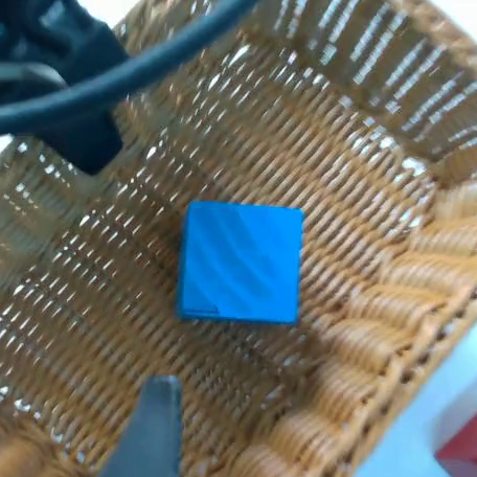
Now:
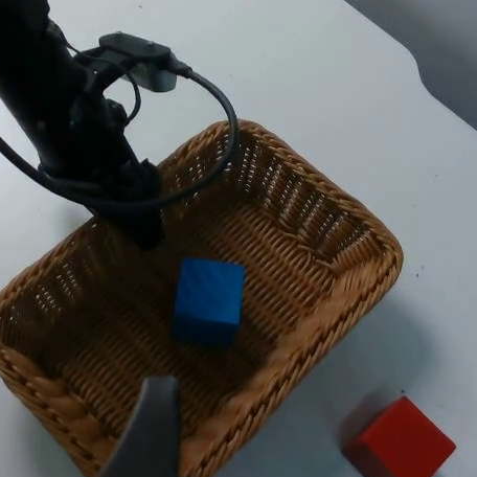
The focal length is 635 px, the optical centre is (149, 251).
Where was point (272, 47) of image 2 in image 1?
out of view
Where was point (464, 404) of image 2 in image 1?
out of view
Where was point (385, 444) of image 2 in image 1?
out of view
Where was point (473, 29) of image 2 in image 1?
out of view
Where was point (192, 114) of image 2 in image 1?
out of view
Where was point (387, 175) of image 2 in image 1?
out of view
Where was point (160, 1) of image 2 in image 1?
out of view
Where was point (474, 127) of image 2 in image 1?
out of view
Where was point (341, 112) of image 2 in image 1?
out of view
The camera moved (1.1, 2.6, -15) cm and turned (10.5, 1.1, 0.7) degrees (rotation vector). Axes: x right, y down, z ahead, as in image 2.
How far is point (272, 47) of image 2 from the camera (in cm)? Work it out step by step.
Match in image 1: out of view, so can't triangulate
Depth by eye ~ 69.1 cm
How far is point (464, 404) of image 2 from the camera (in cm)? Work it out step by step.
Match in image 1: out of view, so can't triangulate
Depth by eye ~ 52.0 cm
